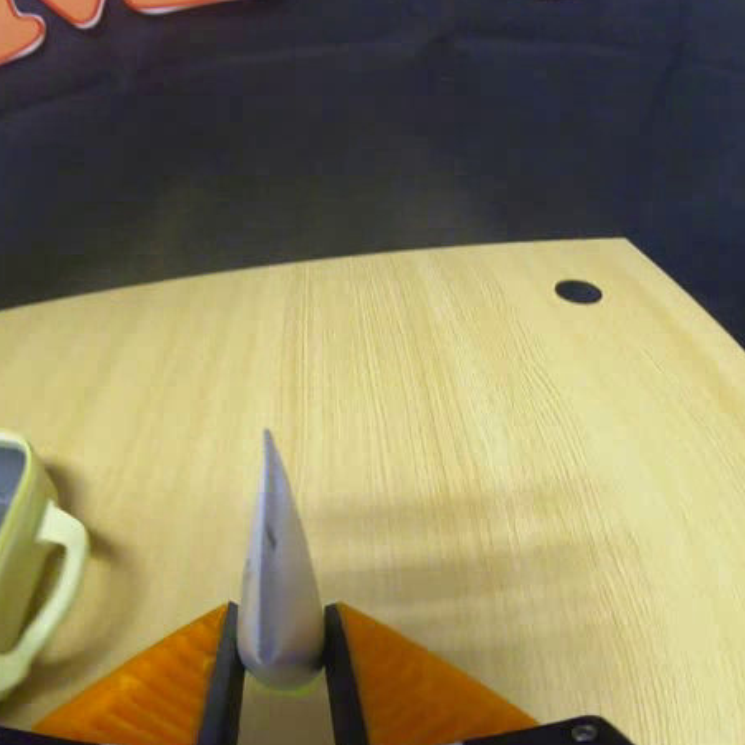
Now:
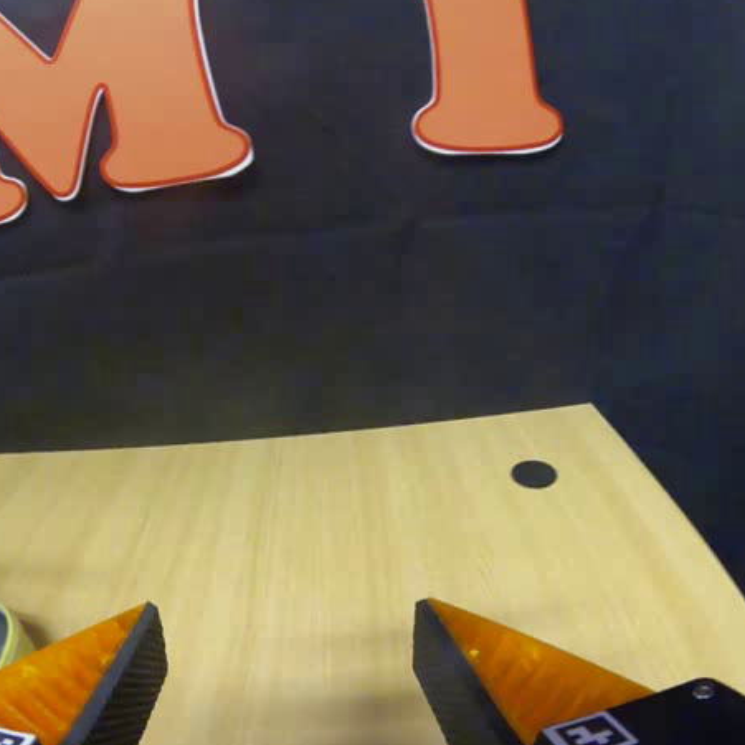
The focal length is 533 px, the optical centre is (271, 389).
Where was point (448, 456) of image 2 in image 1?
[487, 273]
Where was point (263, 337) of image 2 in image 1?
[292, 154]
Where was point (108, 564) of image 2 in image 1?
[132, 392]
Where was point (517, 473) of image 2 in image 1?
[561, 290]
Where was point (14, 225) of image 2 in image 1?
[30, 58]
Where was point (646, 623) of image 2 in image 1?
[717, 433]
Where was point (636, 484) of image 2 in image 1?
[678, 314]
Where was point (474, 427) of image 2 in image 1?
[510, 250]
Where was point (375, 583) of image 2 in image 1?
[429, 391]
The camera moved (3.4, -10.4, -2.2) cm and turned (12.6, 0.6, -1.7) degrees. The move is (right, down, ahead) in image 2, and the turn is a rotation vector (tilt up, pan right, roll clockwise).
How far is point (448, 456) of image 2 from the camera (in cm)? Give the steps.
Same point in image 1: (487, 273)
Lens distortion: too large to triangulate
Depth ≈ 63.0 cm
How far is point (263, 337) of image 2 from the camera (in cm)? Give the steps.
Same point in image 1: (292, 154)
Lens distortion: too large to triangulate
Depth ≈ 62.5 cm
